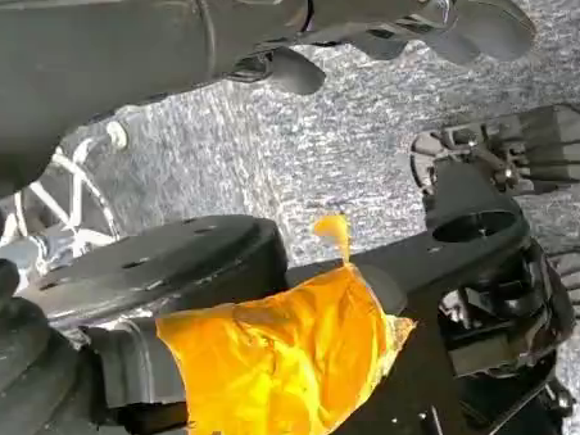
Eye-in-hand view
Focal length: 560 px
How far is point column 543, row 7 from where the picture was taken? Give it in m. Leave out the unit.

0.519

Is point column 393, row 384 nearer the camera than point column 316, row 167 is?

Yes.

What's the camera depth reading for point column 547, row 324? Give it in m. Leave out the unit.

0.248

